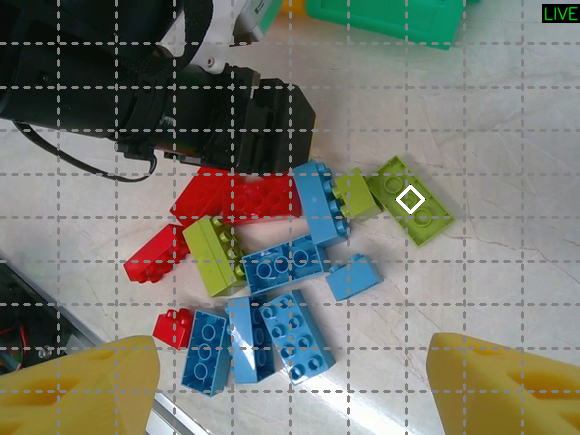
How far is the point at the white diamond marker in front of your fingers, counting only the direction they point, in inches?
6.8
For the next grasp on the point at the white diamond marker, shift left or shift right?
right
